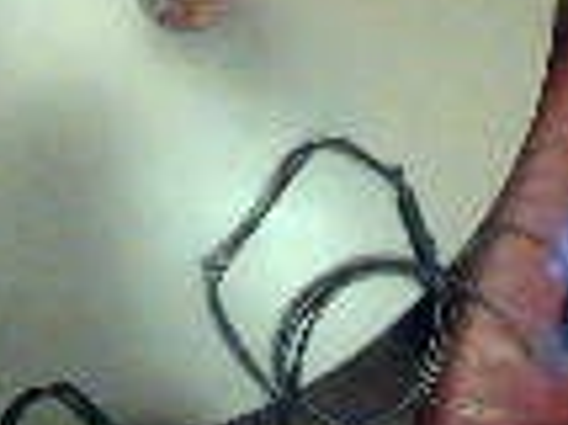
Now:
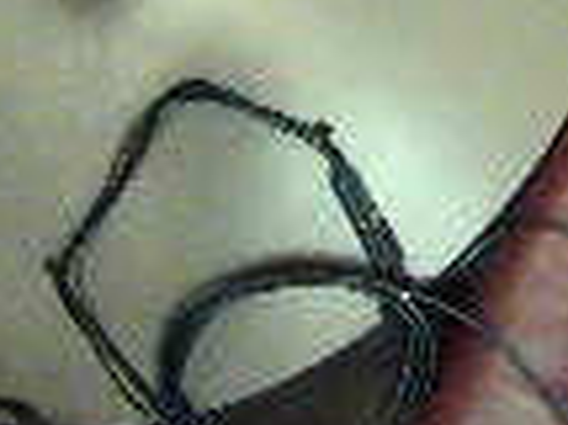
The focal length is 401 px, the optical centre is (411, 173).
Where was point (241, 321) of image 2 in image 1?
[335, 304]
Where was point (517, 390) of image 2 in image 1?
[501, 338]
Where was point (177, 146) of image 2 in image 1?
[308, 184]
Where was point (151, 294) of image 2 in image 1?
[276, 289]
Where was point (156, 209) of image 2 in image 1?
[287, 228]
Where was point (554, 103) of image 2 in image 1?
[508, 154]
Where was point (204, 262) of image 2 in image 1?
[314, 264]
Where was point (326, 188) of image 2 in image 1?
[395, 210]
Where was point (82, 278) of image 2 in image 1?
[229, 279]
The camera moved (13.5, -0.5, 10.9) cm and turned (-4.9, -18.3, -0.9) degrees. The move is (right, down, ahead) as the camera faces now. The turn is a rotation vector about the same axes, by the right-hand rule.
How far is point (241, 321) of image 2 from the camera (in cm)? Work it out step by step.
In image 1: (335, 304)
Lens distortion: too large to triangulate
Estimated depth ≈ 20.3 cm
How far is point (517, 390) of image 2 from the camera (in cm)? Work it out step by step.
In image 1: (501, 338)
Lens distortion: too large to triangulate
Estimated depth ≈ 23.1 cm
